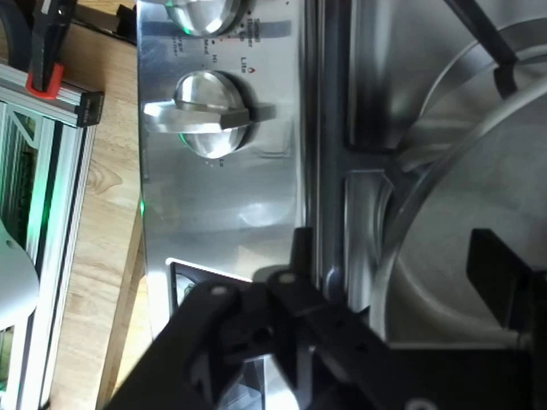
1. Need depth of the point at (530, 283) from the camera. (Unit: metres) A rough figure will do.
It's 0.11 m away.
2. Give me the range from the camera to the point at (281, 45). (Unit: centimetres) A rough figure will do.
Looks like 24 cm.
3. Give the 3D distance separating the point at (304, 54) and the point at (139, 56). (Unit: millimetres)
I get 112 mm.
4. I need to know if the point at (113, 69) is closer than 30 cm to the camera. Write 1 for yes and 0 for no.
0
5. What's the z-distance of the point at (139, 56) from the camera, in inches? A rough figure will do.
That's 11 in.
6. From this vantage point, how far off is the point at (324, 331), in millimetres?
Close to 91 mm.
